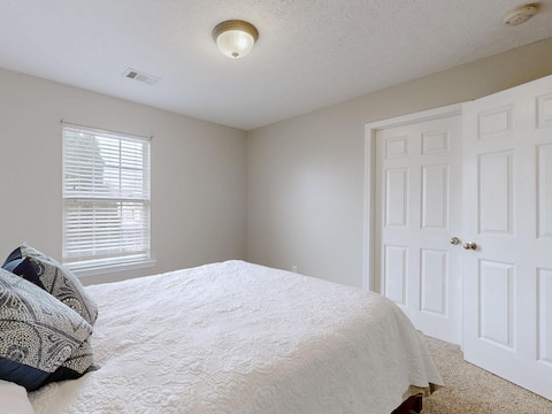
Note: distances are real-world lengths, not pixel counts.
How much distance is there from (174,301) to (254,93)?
2.32 meters

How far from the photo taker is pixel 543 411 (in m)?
1.88

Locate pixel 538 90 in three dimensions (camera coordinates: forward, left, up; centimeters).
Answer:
(209, -171, 77)

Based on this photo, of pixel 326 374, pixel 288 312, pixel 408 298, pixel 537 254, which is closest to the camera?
pixel 326 374

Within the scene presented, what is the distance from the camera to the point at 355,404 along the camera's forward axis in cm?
116

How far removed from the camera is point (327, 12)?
1836 mm

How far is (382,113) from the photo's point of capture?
3.10 metres

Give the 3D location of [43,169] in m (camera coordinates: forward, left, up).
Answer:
(2.48, 2.25, 0.36)

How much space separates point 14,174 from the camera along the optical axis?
232 centimetres

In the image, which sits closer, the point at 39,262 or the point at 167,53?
the point at 39,262

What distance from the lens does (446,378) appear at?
7.05 feet

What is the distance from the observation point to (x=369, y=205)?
3181mm

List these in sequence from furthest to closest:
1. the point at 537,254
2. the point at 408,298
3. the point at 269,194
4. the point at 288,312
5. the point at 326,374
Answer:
the point at 269,194
the point at 408,298
the point at 537,254
the point at 288,312
the point at 326,374

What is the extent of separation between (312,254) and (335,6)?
2630 mm

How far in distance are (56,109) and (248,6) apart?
2.17 metres

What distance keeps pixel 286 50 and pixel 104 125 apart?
2070mm

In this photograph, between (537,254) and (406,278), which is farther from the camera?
(406,278)

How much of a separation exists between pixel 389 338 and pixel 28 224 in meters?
3.05

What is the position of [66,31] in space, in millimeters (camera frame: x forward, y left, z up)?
(1820, 1469, 1224)

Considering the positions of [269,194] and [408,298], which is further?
[269,194]

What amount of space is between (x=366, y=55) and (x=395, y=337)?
208 cm

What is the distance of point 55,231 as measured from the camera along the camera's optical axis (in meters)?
2.56

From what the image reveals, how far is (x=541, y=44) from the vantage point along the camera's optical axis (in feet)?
7.65
